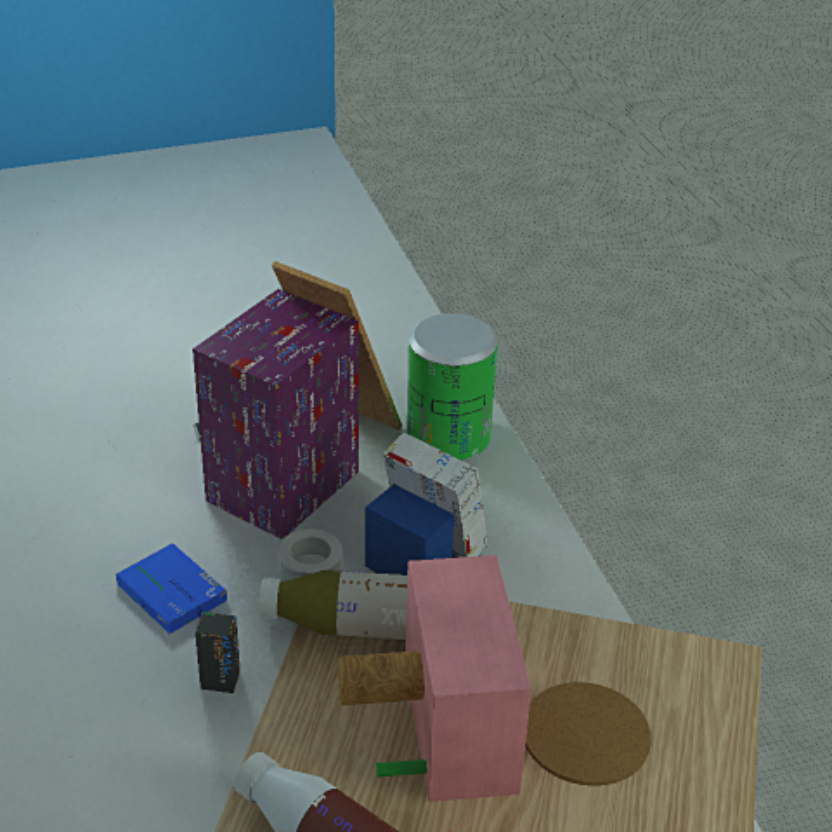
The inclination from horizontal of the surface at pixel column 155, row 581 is 0 deg.
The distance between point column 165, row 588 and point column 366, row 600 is 16.2 centimeters.
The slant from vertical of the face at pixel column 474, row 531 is 0 deg.
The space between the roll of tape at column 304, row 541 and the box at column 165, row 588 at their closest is 4.8 centimeters.
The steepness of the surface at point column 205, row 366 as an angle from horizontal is 89 deg.
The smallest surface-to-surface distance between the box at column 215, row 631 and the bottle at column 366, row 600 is 3.9 centimeters.
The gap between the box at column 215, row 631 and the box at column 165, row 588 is 4.5 centimeters.
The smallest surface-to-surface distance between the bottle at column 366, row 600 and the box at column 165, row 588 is 3.1 centimeters.
